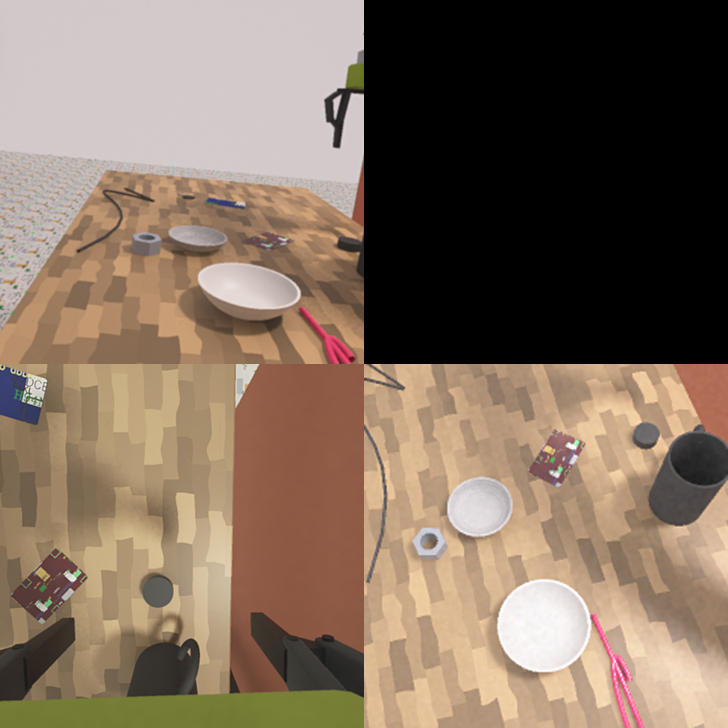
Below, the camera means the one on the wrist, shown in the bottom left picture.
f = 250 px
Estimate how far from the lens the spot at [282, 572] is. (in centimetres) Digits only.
50.8

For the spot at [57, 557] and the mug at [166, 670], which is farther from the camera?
spot at [57, 557]

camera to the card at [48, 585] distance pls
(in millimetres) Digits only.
309

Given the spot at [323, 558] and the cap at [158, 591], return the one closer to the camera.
cap at [158, 591]

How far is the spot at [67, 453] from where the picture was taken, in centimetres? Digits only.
29.5

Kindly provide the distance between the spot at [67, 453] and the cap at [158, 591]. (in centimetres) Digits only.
19.9

